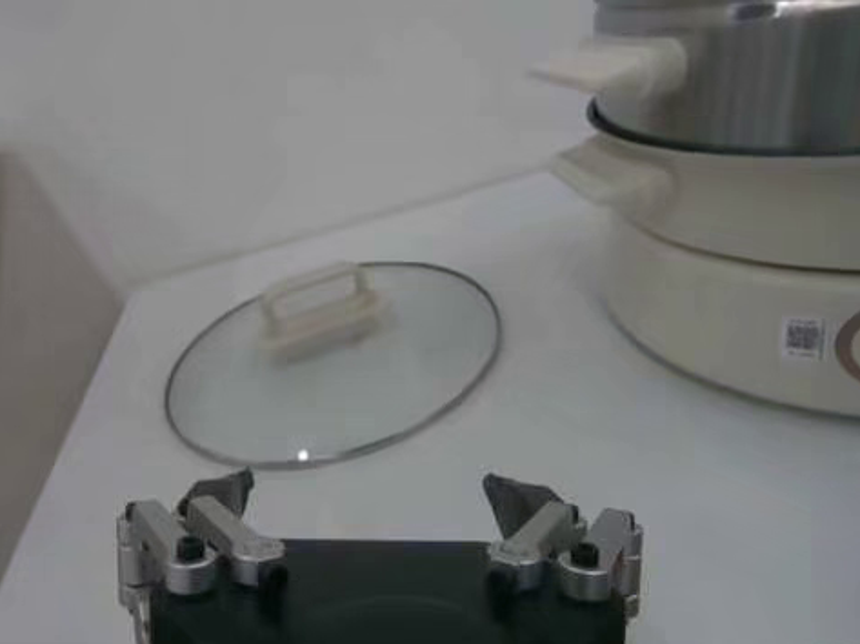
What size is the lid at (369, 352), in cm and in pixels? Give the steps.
True size ≈ 27.4 cm
Endpoints: (167, 416), (496, 312)
Size in pixels = √((496 - 167)² + (416 - 312)²) = 345 px
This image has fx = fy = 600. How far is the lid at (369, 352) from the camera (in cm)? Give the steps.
Distance = focal length × true size / size in pixels = 600 × 27.4 / 345 = 47.7 cm
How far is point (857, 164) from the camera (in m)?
0.240
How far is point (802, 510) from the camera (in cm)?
27.8
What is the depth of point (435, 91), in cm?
66.3
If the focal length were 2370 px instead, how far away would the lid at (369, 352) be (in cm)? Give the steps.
Distance = focal length × true size / size in pixels = 2370 × 27.4 / 345 = 188.2 cm
